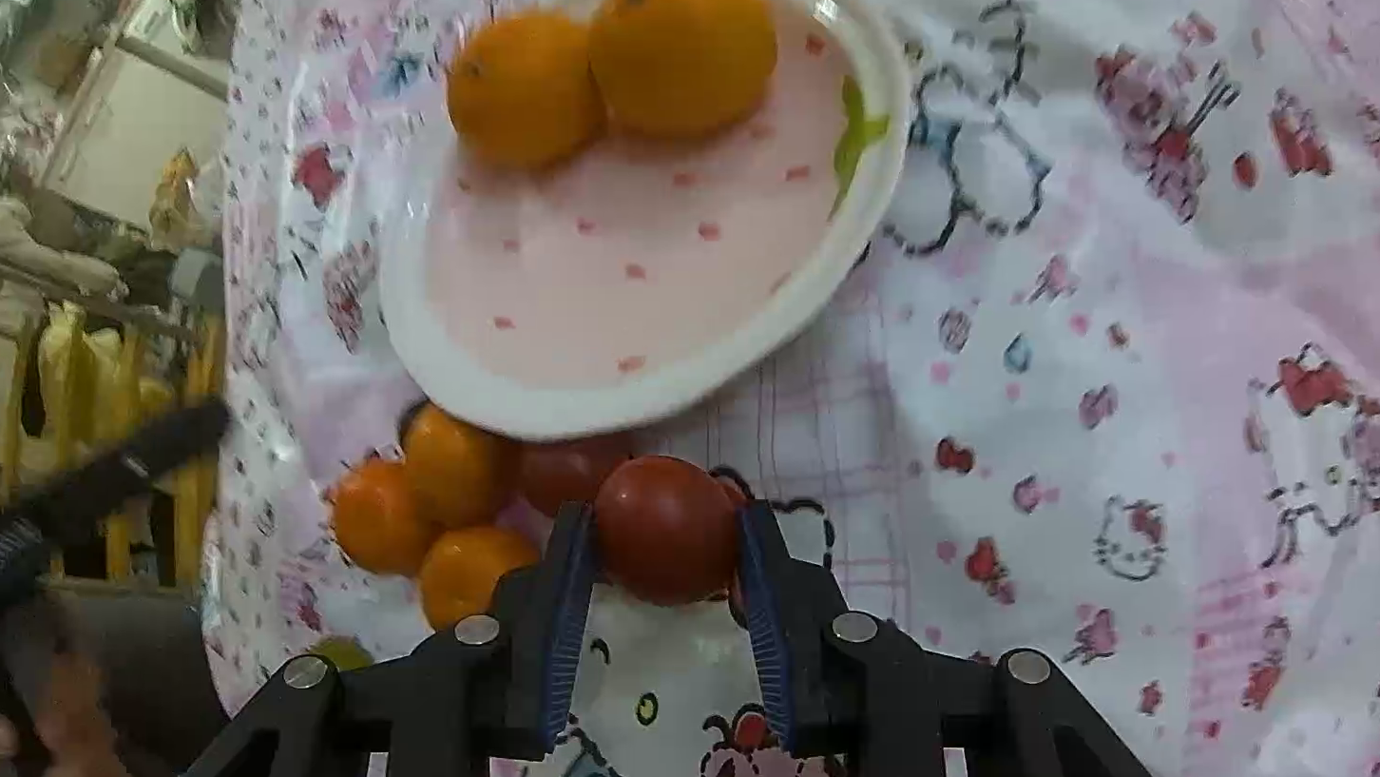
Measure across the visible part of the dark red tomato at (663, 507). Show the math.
Real span ≈ 3.2 cm
Edge pixels: (656, 456), (677, 602)
Span in the image = √((677 - 656)² + (602 - 456)²) = 148 px
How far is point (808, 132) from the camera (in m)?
0.17
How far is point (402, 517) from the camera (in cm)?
18.4
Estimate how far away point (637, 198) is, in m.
0.20
